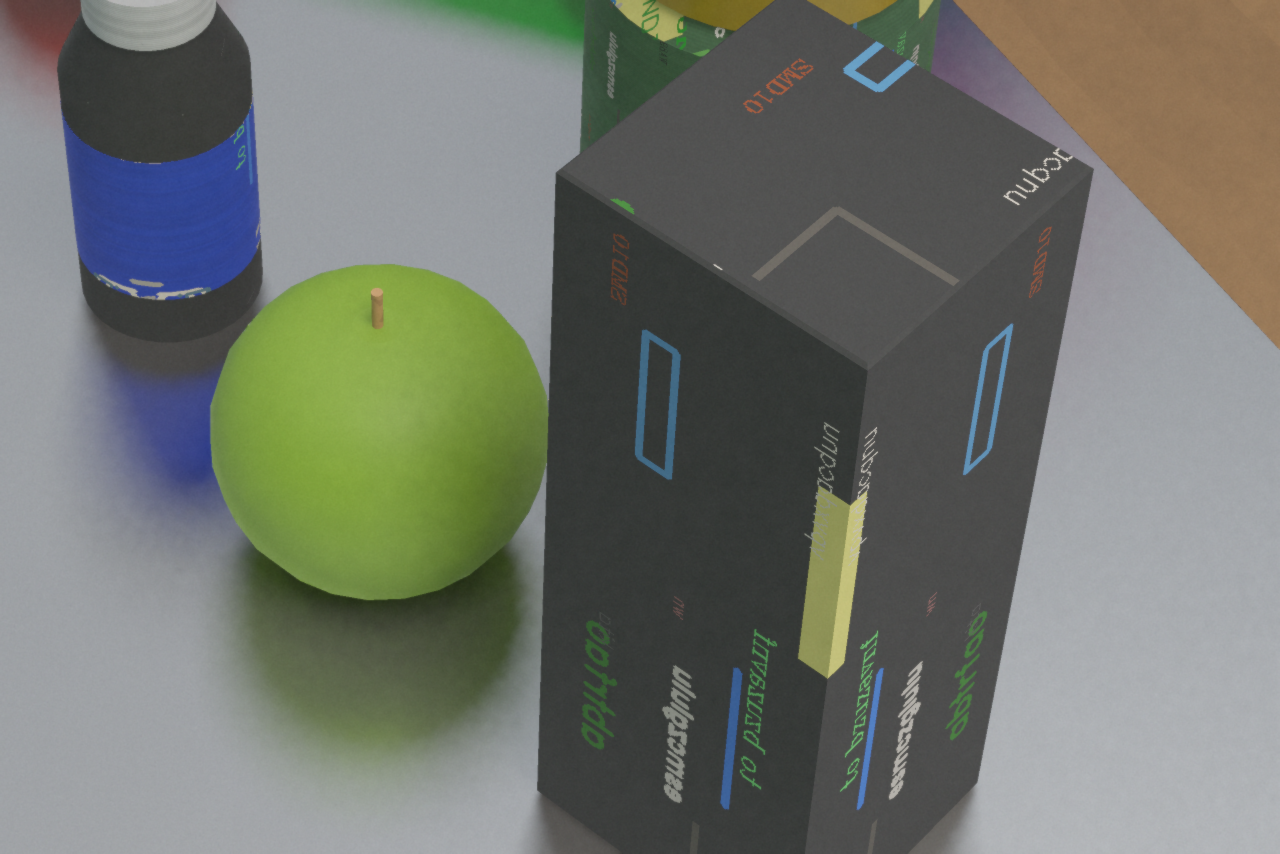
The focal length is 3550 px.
1. At what distance from the camera does the point at (1209, 665) appear?
79.6 cm
2. At what distance from the camera does the point at (1139, 469) appear?
83.4 cm
3. At what distance from the camera does the box at (792, 444) appear?
62.4 cm
4. At what distance from the camera does the point at (103, 626) appear?
79.1 cm
